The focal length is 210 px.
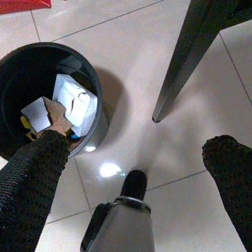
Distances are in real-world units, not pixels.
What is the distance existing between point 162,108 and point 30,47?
0.303 meters

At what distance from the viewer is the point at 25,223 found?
6.2 centimetres

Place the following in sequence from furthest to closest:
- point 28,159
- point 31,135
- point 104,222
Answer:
point 31,135
point 104,222
point 28,159

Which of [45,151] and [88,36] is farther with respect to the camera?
[88,36]

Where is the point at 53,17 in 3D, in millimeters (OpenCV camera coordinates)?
(-248, -369, 714)

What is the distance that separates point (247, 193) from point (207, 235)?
0.624 m

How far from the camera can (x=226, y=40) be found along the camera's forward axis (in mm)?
642

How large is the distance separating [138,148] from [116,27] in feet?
1.276

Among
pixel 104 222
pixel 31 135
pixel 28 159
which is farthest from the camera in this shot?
pixel 31 135

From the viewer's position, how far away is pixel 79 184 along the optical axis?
25.02 inches

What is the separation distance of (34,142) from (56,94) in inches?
19.63

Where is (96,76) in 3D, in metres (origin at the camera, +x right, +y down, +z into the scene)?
(-0.060, -0.099, 0.428)

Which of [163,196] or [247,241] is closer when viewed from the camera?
[247,241]

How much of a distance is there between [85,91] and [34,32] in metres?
0.357

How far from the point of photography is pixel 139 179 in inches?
22.73

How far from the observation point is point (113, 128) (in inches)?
25.64

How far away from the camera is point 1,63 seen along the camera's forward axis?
0.437 meters

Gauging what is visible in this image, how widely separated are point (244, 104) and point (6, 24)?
79.6 cm

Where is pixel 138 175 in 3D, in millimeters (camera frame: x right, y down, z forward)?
(34, 137, 589)

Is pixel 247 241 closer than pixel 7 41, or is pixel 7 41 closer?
pixel 247 241

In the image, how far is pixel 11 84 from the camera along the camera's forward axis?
492mm

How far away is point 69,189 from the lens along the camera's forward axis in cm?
63.9

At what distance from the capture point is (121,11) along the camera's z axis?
2.238ft
